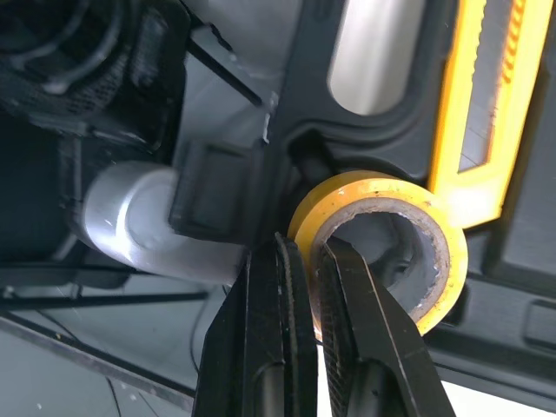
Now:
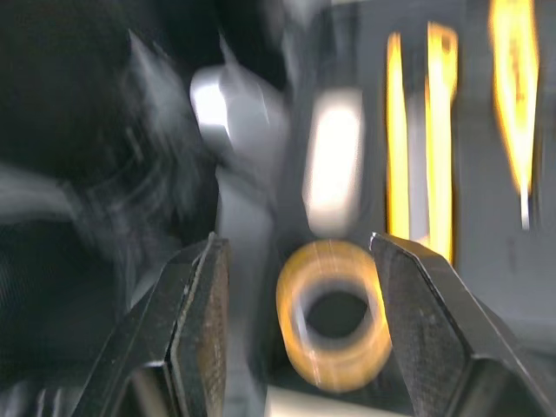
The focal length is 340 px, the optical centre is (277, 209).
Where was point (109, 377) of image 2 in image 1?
on the gripper
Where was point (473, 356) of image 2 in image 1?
on the gripper
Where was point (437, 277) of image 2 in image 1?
on the gripper
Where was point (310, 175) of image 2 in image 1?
[339, 32]
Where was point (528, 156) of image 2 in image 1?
out of view
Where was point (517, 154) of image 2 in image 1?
out of view
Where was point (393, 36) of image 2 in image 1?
out of view
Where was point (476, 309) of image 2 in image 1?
on the gripper
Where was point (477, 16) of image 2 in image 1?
out of view
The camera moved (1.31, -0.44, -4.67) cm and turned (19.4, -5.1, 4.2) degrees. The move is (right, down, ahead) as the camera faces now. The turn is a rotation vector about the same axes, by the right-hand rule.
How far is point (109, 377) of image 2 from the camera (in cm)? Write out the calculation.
In image 1: it moves with the camera, so can't triangulate
Depth by eye ≈ 5.6 cm
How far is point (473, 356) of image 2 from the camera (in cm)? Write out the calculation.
In image 1: it moves with the camera, so can't triangulate
Depth by eye ≈ 5.6 cm
